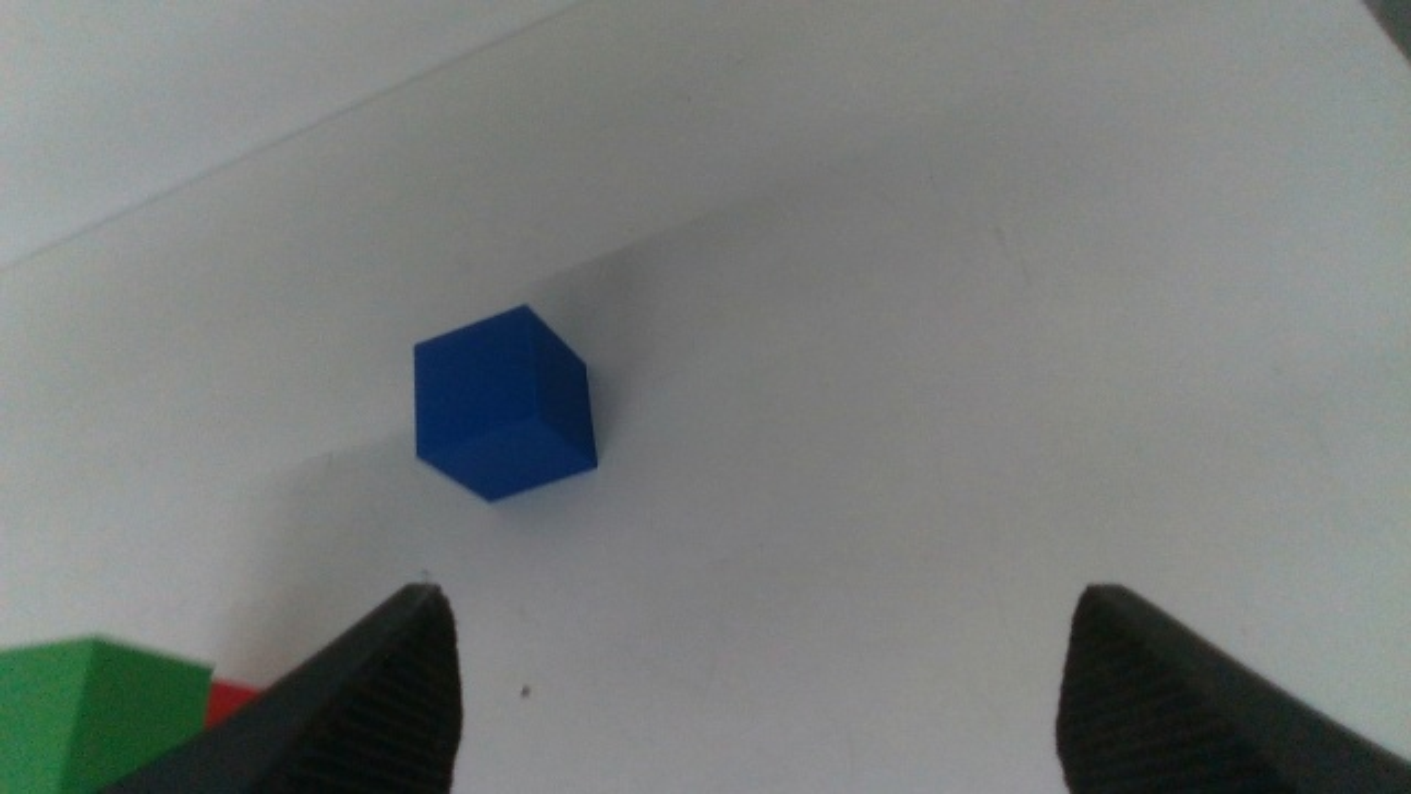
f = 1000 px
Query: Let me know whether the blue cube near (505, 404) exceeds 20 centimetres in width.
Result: no
